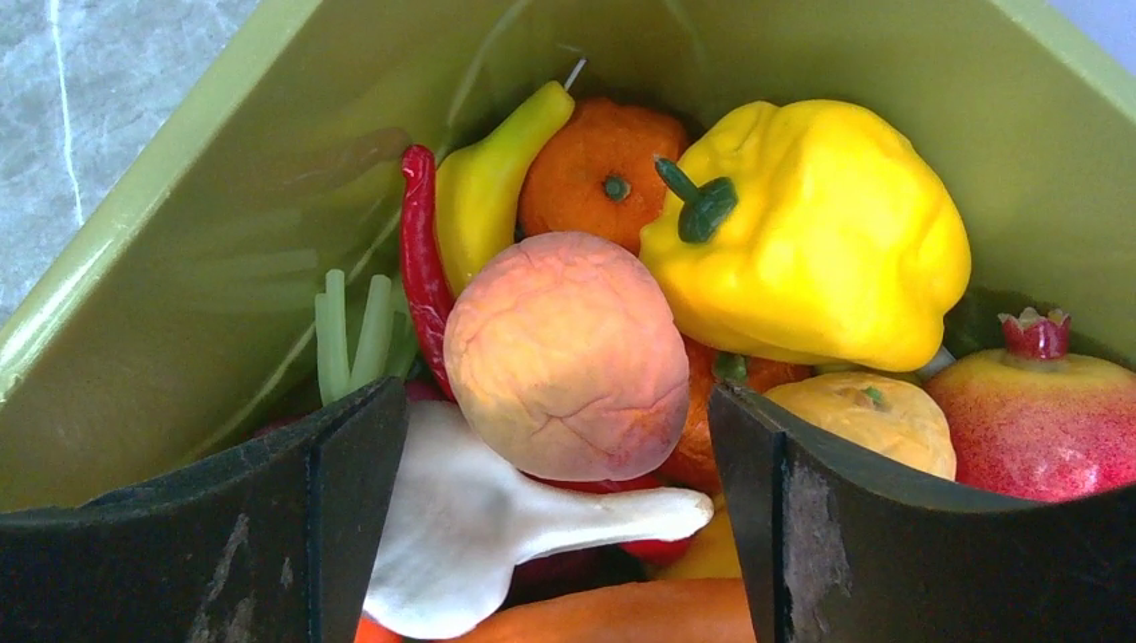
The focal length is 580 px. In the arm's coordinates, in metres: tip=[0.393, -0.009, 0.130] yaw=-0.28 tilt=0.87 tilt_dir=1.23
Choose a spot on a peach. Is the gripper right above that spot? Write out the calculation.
Peach: pixel (565, 355)
Spot straight below the gripper: (556, 391)
Gap right in the picture ≈ 0.002 m
Gap up in the picture ≈ 0.011 m
Picture right, in the arm's axes = (cos(yaw), sin(yaw)) = (cos(-0.28), sin(-0.28)) = (0.961, -0.276)
Picture up, in the arm's axes = (-sin(yaw), cos(yaw)) = (0.276, 0.961)
Move = gap right × picture right + gap up × picture up = 0.002 × (0.961, -0.276) + 0.011 × (0.276, 0.961) = (0.005, 0.010) m
Goal = tip + move = (0.393, -0.009) + (0.005, 0.010) = (0.398, 0.001) m
Distance to move = √(0.005² + 0.010²) = 0.011 m
Lined up (within 0.02 m)? 0.011 < 0.02, so yes
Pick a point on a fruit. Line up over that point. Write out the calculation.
Fruit: pixel (1034, 401)
Spot straight below the gripper: (556, 391)
Gap right in the picture ≈ 0.132 m
Gap up in the picture ≈ -0.004 m
Picture right, in the arm's axes = (cos(yaw), sin(yaw)) = (cos(-0.28), sin(-0.28)) = (0.961, -0.276)
Picture up, in the arm's axes = (-sin(yaw), cos(yaw)) = (0.276, 0.961)
Move = gap right × picture right + gap up × picture up = 0.132 × (0.961, -0.276) + (-0.004) × (0.276, 0.961) = (0.126, -0.040) m
Goal = tip + move = (0.393, -0.009) + (0.126, -0.040) = (0.519, -0.049) m
Distance to move = √(0.126² + (-0.040)²) = 0.132 m
Lined up to begin with (within 0.02 m)? 0.132 ≥ 0.02, so no
